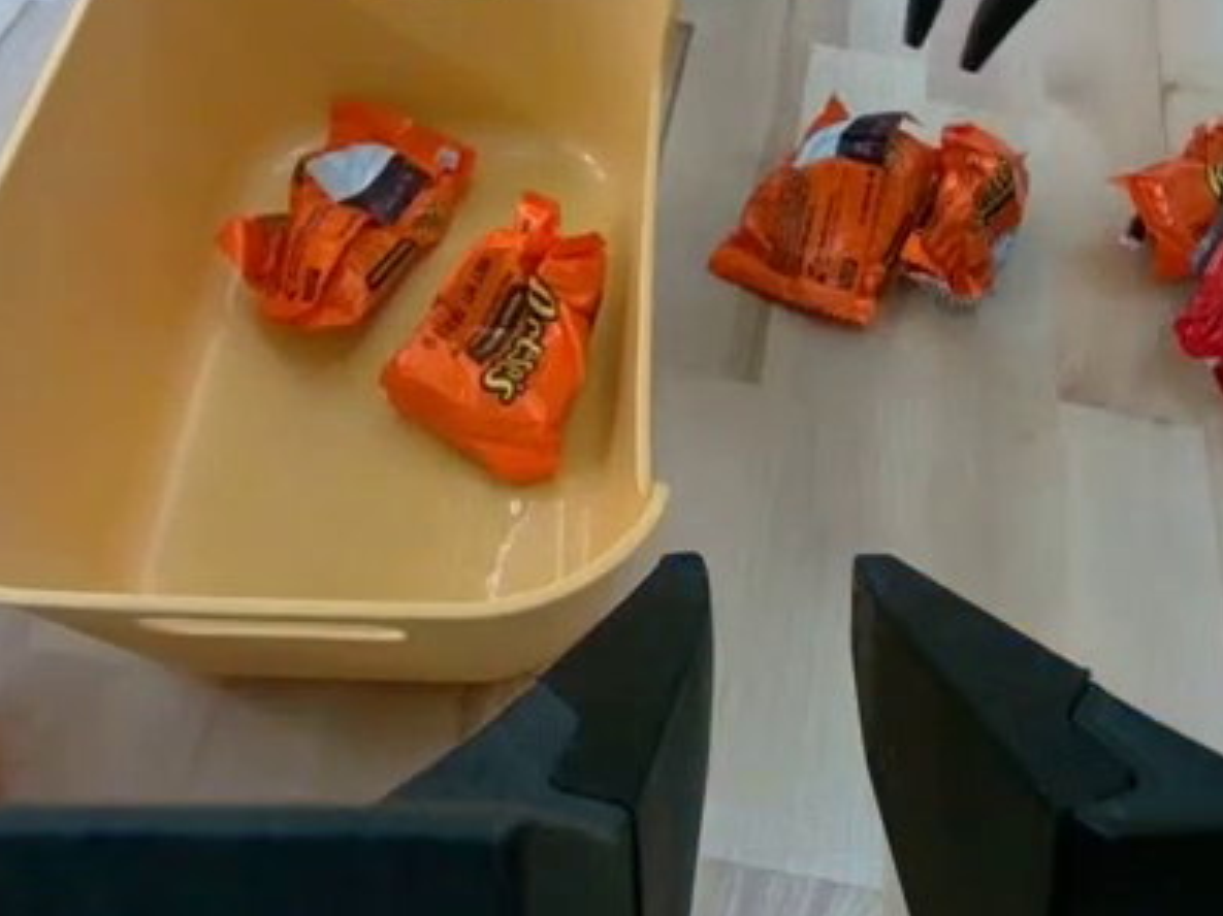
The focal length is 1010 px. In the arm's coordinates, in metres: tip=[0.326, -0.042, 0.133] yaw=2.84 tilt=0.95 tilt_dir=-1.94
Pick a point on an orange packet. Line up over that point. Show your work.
Orange packet: pixel (487, 369)
Going straight down, the gripper lands at: (679, 851)
Error right in the image ≈ -0.053 m
Error up in the image ≈ 0.109 m
Image right, in the arm's axes = (cos(yaw), sin(yaw)) = (cos(2.84), sin(2.84)) = (-0.955, 0.297)
Image up, in the arm's axes = (-sin(yaw), cos(yaw)) = (-0.297, -0.955)
Move = error right × image right + error up × image up = -0.053 × (-0.955, 0.297) + 0.109 × (-0.297, -0.955) = (0.018, -0.120) m
Target = tip + move = (0.326, -0.042) + (0.018, -0.120) = (0.344, -0.162) m
Distance to move = √(0.018² + (-0.120)²) = 0.121 m
Lined up to begin with (within 0.02 m)? 0.121 ≥ 0.02, so no
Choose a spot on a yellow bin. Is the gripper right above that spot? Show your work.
Yellow bin: pixel (143, 471)
Going straight down, the gripper lands at: (679, 851)
Error right in the image ≈ -0.138 m
Error up in the image ≈ 0.085 m
Image right, in the arm's axes = (cos(yaw), sin(yaw)) = (cos(2.84), sin(2.84)) = (-0.955, 0.297)
Image up, in the arm's axes = (-sin(yaw), cos(yaw)) = (-0.297, -0.955)
Move = error right × image right + error up × image up = -0.138 × (-0.955, 0.297) + 0.085 × (-0.297, -0.955) = (0.107, -0.122) m
Target = tip + move = (0.326, -0.042) + (0.107, -0.122) = (0.433, -0.164) m
Distance to move = √(0.107² + (-0.122)²) = 0.162 m
Lined up (within 0.02 m)? 0.162 ≥ 0.02, so no
